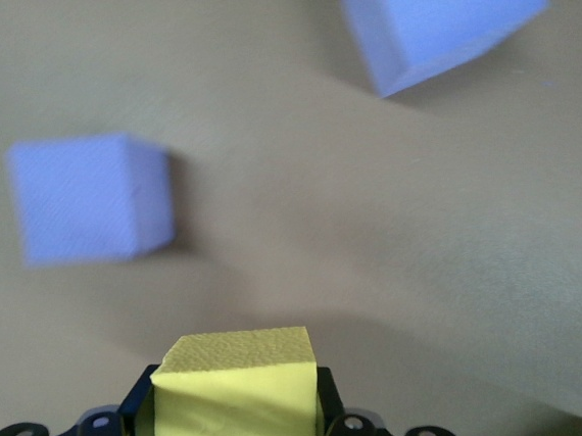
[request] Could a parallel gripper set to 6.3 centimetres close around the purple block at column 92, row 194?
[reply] nope
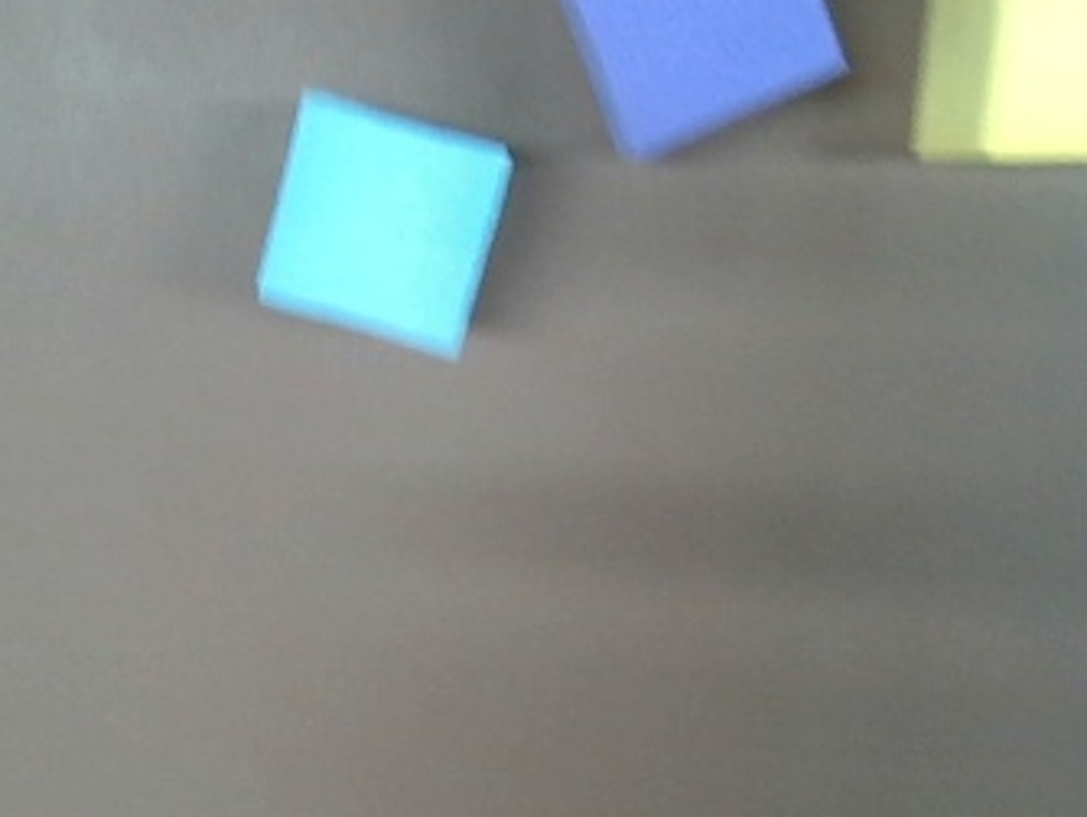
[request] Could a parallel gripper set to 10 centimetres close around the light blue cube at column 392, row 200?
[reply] yep
